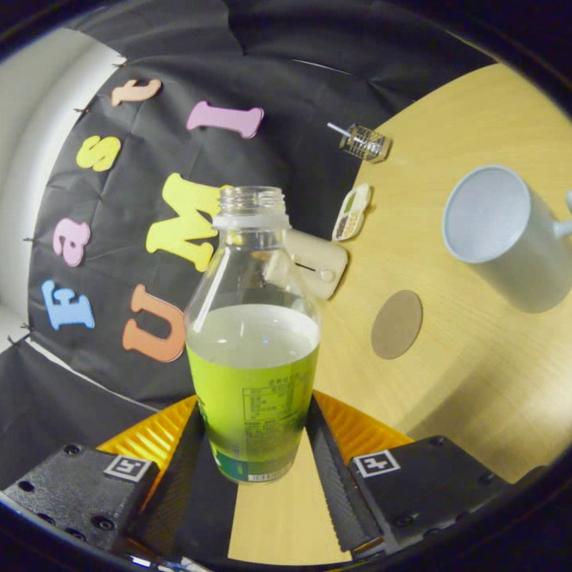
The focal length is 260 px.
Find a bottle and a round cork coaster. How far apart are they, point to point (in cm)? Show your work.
Bottle: at (250, 312), depth ≈ 9.6 cm
Round cork coaster: at (398, 318), depth ≈ 29.9 cm
Offset across the image ≈ 19.2 cm
Depth offset = 29.9 - 9.6 = 20.3 cm
Straight-line distance = √(offset across the image² + depth offset²) = √(19.2² + 20.3²) = 27.9 cm
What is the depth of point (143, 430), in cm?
9.1
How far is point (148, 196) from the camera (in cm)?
80.4
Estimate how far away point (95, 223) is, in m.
0.829
